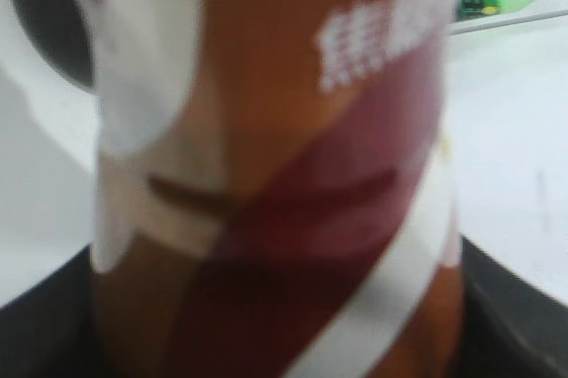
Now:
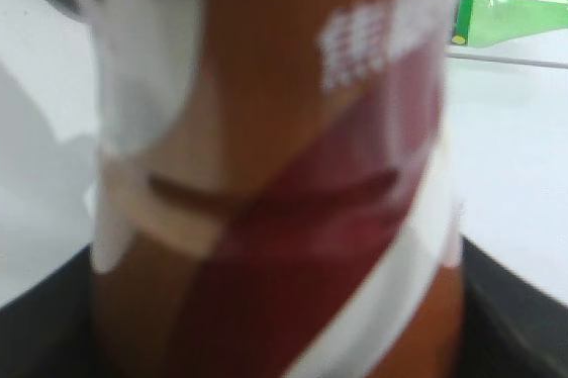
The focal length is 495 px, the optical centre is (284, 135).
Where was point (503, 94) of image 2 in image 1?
[566, 48]
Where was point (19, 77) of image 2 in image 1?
[86, 162]
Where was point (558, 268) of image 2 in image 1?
out of view
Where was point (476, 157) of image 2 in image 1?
[554, 120]
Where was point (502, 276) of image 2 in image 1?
on the gripper
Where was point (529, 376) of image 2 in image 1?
on the gripper
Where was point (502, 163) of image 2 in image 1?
out of view
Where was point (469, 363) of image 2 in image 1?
on the gripper
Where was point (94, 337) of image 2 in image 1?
on the gripper
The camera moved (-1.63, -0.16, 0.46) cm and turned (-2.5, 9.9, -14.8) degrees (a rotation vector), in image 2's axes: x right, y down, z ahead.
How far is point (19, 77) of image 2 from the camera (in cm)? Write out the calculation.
In image 1: (86, 162)
Lens distortion: small
Corrected for the turn = (86, 162) rotated by (2.5, -9.9, 14.8) degrees = (-19, 74)
Parallax in x = -19 - 19 = -38 px
Pixels from centre = -19 - 284 = -303 px
Depth = (focal length * move right - pixels from centre * move ahead) / parallax = (495 * (-1.63) - (-303) * 0.46) / (-38) = (-806.85 - (-139.38)) / (-38) = -667.47 / (-38) = 17.6 cm
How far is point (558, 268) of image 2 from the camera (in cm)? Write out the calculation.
In image 1: out of view, so can't triangulate
Estimated depth ≈ 29.1 cm
